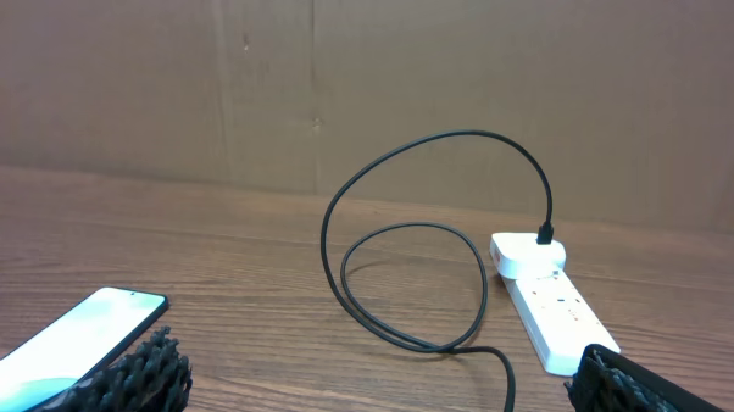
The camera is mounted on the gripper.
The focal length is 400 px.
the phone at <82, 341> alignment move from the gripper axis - 0.25 m left, 0.16 m down
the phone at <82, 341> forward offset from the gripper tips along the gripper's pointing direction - 0.18 m
